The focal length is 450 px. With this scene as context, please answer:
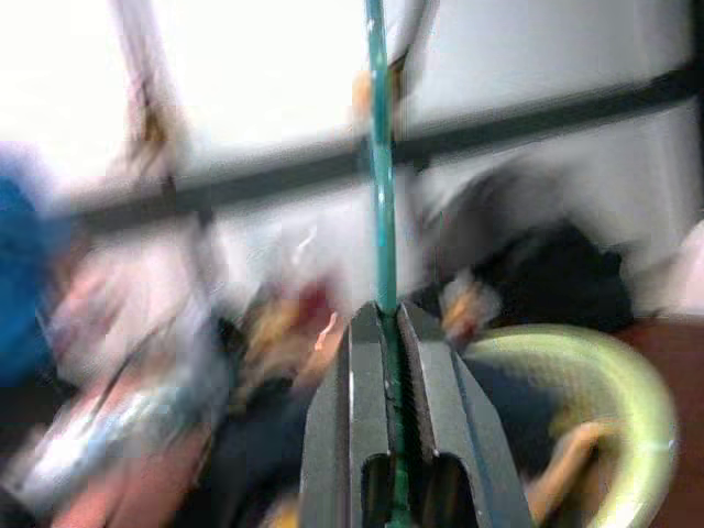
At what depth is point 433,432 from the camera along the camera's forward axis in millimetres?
70

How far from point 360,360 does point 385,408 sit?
0.46 inches

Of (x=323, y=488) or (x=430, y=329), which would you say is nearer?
(x=323, y=488)

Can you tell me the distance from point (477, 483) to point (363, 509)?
0.056ft

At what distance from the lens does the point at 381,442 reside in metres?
0.068

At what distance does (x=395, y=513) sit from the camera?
0.076 meters

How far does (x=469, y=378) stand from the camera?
8.3 cm

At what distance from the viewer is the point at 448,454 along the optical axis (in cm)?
6.7

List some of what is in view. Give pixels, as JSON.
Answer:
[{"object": "green hanger", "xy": [381, 165]}]

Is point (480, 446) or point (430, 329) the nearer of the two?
point (480, 446)

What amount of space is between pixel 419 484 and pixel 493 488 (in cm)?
1.2

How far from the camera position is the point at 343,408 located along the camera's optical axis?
7.5 cm

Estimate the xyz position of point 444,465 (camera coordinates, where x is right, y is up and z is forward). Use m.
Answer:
(0.015, -0.032, 0.068)

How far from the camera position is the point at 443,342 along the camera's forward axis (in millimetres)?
89

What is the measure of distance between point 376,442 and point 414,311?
0.035m

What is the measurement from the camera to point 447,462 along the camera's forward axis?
0.067 meters

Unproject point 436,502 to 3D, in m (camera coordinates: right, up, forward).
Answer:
(0.014, -0.039, 0.069)
